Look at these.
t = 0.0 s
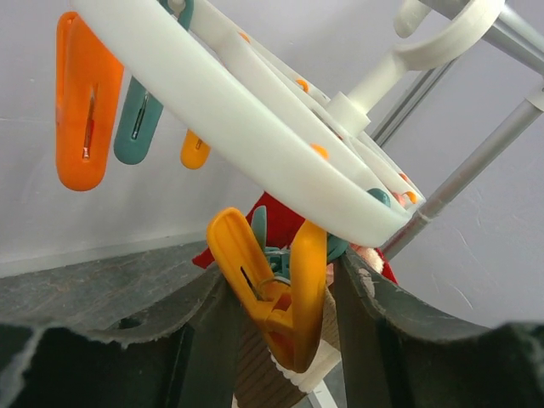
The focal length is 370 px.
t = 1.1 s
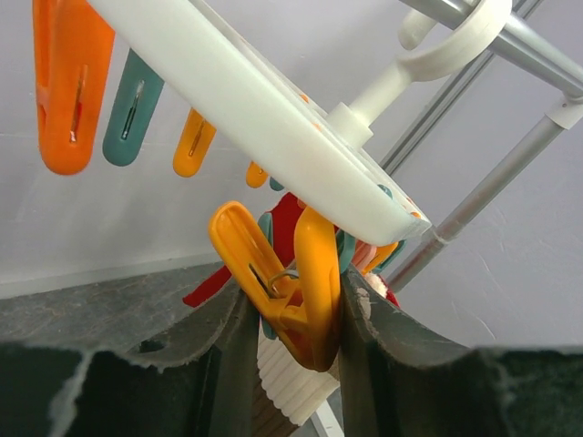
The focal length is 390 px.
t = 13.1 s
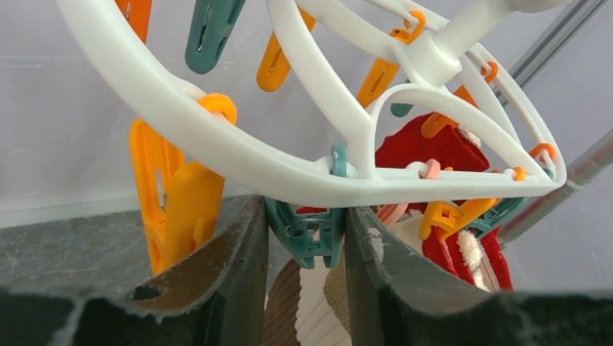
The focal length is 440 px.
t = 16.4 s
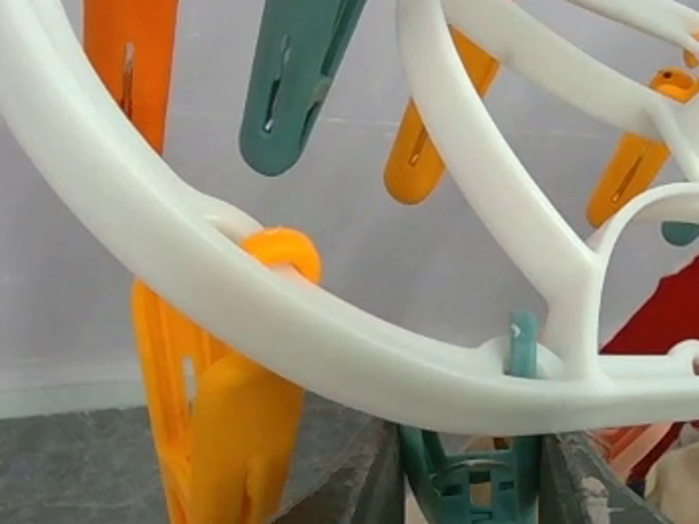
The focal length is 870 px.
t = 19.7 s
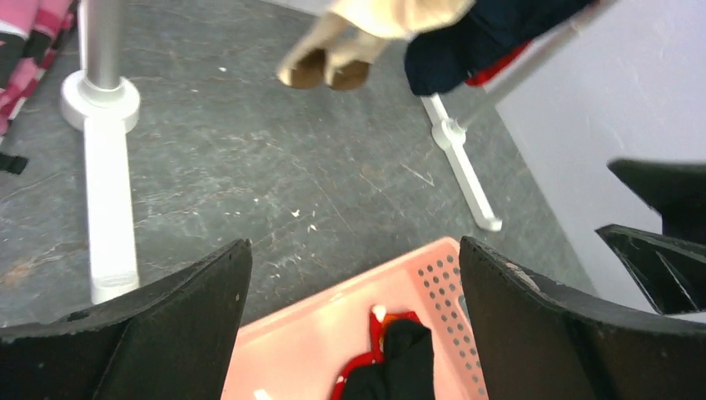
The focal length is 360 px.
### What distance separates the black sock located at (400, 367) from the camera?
I'd estimate 361 mm.

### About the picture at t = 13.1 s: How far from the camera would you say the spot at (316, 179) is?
Looks like 112 mm.

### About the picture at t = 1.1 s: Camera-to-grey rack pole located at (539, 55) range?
That's 219 mm.

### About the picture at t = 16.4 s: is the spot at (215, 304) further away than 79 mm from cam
Yep.

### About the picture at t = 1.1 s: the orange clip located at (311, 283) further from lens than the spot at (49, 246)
Nope.

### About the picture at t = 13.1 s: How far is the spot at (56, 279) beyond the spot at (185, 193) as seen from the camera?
Around 397 mm, I think.

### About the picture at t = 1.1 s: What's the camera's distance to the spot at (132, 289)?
The depth is 608 mm.

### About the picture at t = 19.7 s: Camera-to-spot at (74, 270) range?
The depth is 270 mm.

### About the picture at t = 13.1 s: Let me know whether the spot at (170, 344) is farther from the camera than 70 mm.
Nope.

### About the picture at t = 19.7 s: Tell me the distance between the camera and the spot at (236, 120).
The camera is 416 mm from the spot at (236, 120).

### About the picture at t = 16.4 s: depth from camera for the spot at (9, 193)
Maybe 508 mm.

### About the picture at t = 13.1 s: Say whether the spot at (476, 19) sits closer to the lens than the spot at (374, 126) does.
Nope.

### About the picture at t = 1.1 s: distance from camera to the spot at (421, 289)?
802 mm.

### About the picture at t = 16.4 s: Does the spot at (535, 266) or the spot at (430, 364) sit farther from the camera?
The spot at (535, 266), I'd say.

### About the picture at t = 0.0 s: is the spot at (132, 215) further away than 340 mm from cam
Yep.

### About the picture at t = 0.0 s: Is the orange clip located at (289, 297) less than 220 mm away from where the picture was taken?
Yep.

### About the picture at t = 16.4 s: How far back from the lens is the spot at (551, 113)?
Roughly 550 mm.

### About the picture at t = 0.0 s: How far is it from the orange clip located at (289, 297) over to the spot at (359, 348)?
I get 28 mm.

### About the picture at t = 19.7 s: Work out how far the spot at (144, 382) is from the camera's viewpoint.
74 mm from the camera.

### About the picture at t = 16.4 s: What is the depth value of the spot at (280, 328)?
It's about 101 mm away.

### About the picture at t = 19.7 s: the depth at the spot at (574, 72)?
About 746 mm from the camera.

